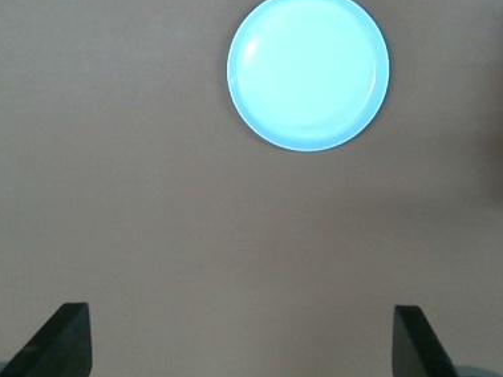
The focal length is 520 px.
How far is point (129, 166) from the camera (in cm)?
63.1
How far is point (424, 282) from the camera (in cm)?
63.8
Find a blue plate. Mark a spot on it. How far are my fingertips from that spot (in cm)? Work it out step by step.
Where the fingertips would meet: at (241, 334), depth ~ 16.4 cm
Blue plate: at (309, 67), depth ~ 60.1 cm
Ahead = object depth - fingertip depth = 60.1 - 16.4 = 43.7 cm
Right of the fingertips ~ 5.3 cm
Down from the fingertips ~ -14.7 cm
Straight-line distance = sqrt(ahead**2 + right**2 + down**2) = sqrt(43.7**2 + 5.3**2 + (-14.7)**2) = 46.4 cm
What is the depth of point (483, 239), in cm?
62.9
